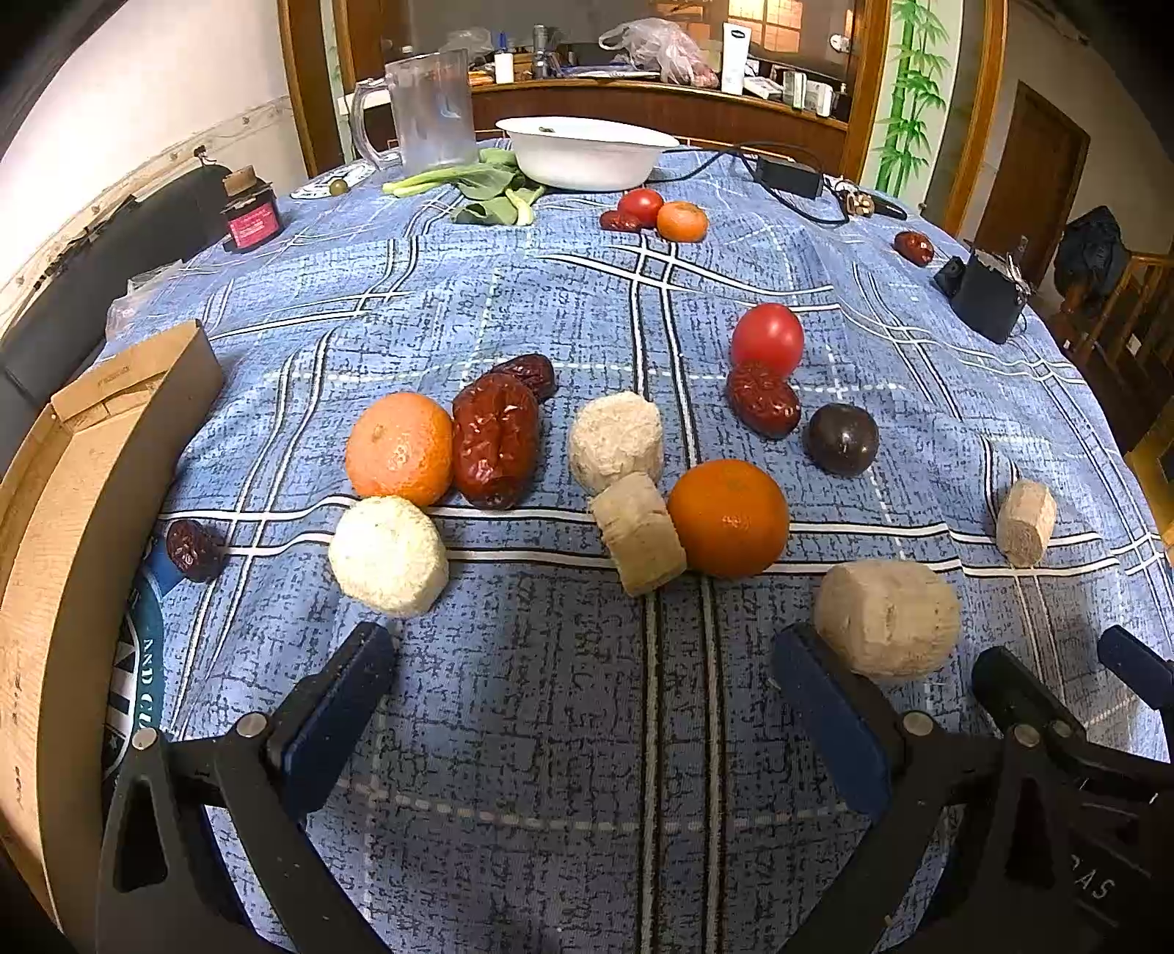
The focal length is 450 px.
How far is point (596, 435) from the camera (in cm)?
12.9
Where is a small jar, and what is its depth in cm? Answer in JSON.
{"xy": [250, 213], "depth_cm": 28.4}
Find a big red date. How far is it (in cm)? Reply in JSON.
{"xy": [495, 412], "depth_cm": 12.7}
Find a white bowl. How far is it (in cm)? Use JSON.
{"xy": [577, 153], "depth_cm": 26.2}
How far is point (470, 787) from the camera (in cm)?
8.9
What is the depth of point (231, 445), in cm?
15.4
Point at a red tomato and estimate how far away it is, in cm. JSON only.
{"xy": [768, 336], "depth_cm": 15.4}
